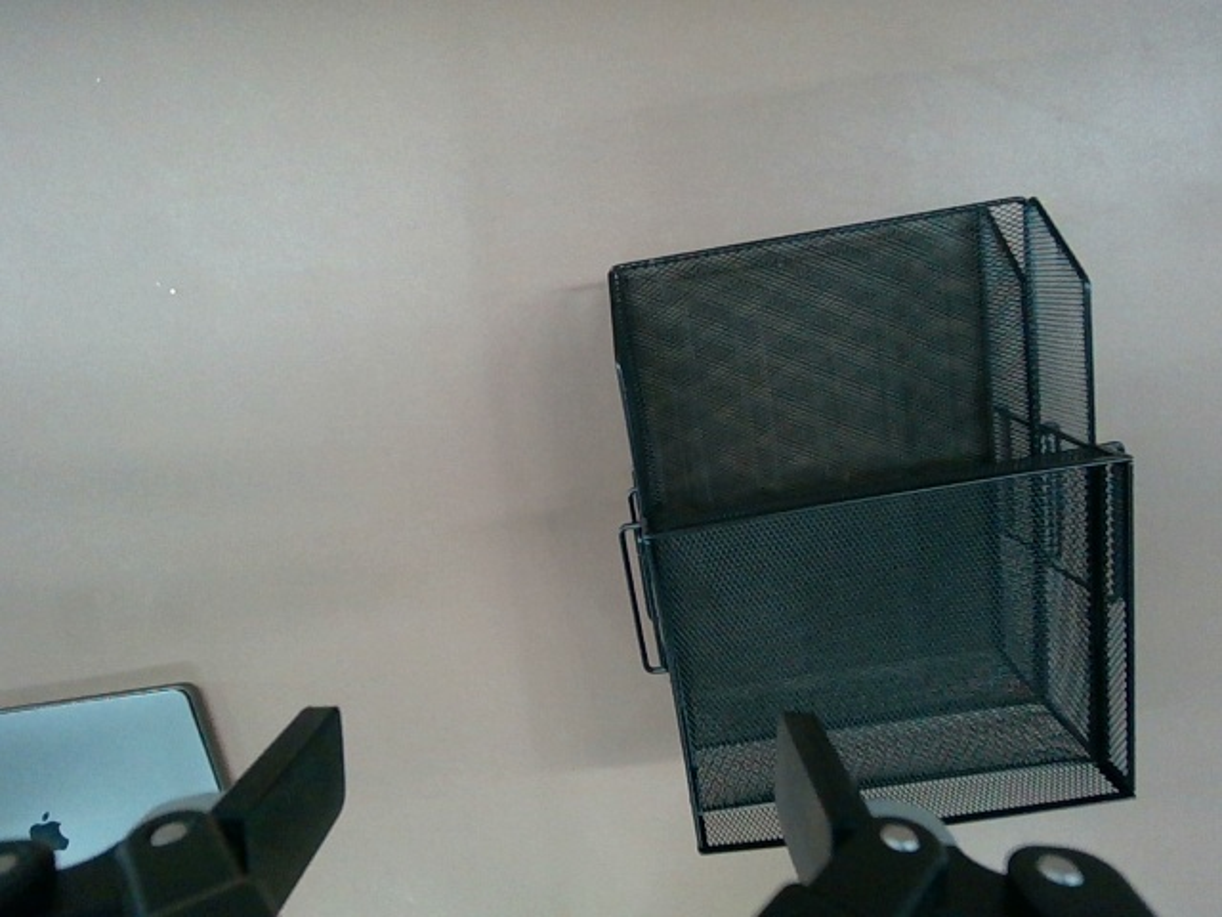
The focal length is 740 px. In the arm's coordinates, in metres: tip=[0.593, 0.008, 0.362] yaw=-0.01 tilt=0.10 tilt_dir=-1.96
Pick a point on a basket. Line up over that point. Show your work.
Basket: pixel (877, 554)
Spot straight below the gripper: (614, 439)
Error right in the image ≈ 0.191 m
Error up in the image ≈ -0.085 m
Image right, in the arm's axes = (cos(yaw), sin(yaw)) = (cos(-0.01), sin(-0.01)) = (1.000, -0.010)
Image up, in the arm's axes = (-sin(yaw), cos(yaw)) = (0.010, 1.000)
Move = error right × image right + error up × image up = 0.191 × (1.000, -0.010) + (-0.085) × (0.010, 1.000) = (0.190, -0.087) m
Target = tip + move = (0.593, 0.008) + (0.190, -0.087) = (0.783, -0.079) m
Distance to move = √(0.190² + (-0.087)²) = 0.209 m
Lined up before the move (within 0.02 m)? 0.209 ≥ 0.02, so no
